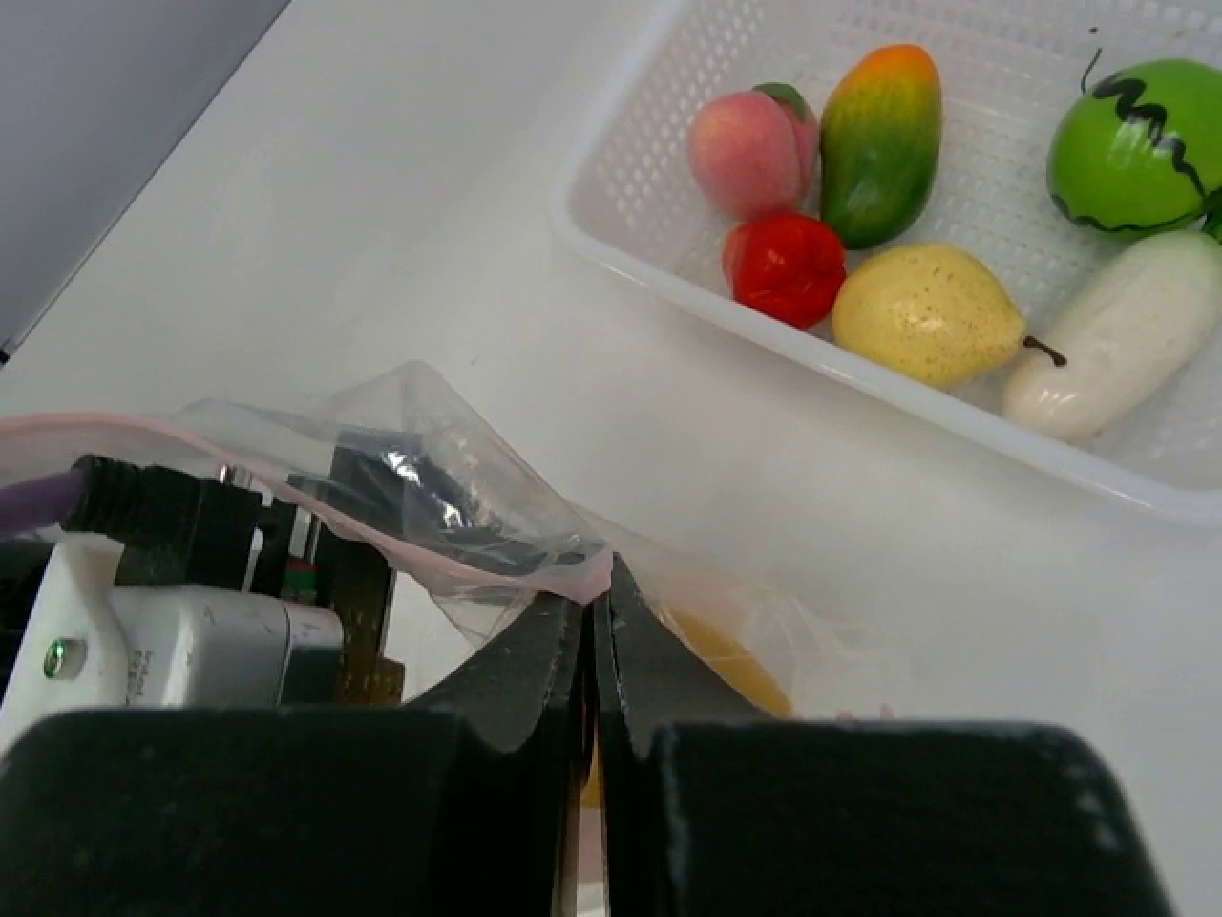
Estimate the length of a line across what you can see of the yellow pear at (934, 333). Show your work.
Actual span ≈ 7.2 cm
Edge pixels: (898, 247), (955, 383)
Apparent span = √((955 − 898)² + (383 − 247)²) = 147 px
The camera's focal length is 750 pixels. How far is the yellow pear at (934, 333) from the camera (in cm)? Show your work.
Depth = focal length × actual span / apparent span = 750 × 7.2 / 147 = 36.7 cm
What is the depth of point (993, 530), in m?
0.388
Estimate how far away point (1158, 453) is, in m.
0.360
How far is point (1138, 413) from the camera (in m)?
0.370
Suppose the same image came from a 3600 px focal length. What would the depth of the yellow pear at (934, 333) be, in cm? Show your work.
Depth = focal length × actual span / apparent span = 3600 × 7.2 / 147 = 176.3 cm
